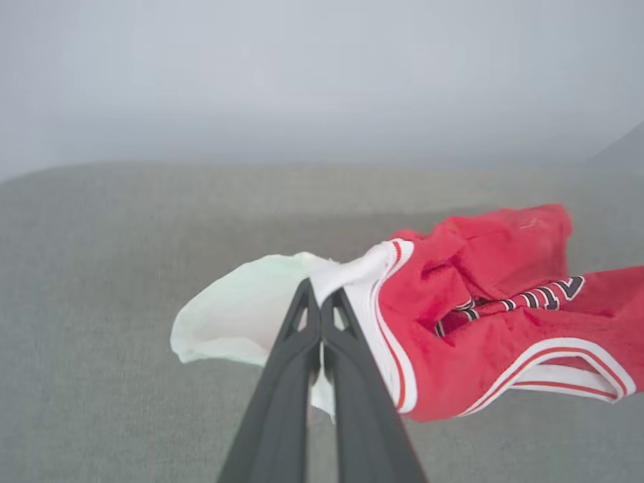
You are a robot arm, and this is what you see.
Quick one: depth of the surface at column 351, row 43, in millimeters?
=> The depth is 375 millimeters.
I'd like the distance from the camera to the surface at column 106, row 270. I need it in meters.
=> 0.299 meters, roughly.
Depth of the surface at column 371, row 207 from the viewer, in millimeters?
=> Around 380 millimeters.
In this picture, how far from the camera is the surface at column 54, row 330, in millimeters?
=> It's 273 millimeters away.
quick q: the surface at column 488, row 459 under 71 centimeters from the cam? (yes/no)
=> Yes
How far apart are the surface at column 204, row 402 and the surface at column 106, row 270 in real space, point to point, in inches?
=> My estimate is 5.8 inches.
